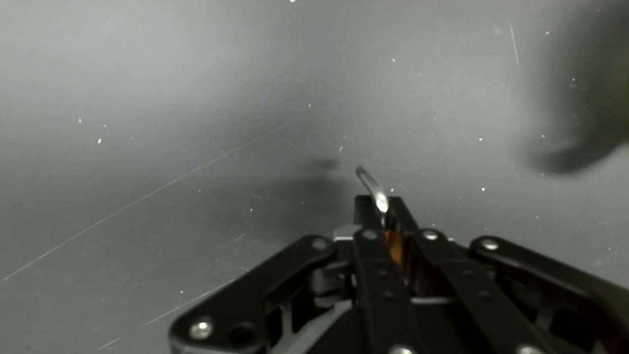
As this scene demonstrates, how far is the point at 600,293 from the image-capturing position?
9.6 cm

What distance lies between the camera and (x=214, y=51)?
18.3cm

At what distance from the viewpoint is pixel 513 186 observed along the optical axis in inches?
8.74

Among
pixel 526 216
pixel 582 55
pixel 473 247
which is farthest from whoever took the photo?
pixel 526 216

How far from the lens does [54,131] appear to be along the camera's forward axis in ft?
0.605

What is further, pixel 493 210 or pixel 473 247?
pixel 493 210

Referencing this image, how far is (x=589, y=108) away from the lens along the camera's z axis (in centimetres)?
21.4

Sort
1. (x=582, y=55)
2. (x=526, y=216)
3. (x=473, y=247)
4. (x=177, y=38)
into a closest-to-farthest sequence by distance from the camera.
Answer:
(x=473, y=247)
(x=177, y=38)
(x=582, y=55)
(x=526, y=216)

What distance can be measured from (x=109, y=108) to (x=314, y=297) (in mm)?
144

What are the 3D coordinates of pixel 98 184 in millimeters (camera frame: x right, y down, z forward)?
(-117, 3, 194)

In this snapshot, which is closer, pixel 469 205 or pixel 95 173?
pixel 95 173

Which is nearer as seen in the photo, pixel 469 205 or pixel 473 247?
pixel 473 247

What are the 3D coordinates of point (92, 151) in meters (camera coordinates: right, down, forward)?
(-0.118, -0.014, 0.189)

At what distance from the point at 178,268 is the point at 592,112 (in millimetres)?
262

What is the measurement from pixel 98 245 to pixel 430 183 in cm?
19.5

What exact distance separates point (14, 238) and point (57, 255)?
0.077ft

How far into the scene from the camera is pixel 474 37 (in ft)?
0.640

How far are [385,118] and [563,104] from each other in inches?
4.22

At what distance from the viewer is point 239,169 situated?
0.201m

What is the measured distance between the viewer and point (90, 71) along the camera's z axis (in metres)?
0.179

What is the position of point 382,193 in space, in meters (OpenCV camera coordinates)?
(0.031, 0.007, 0.168)

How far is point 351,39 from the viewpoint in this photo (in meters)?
0.189

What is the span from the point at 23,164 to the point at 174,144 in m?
0.077
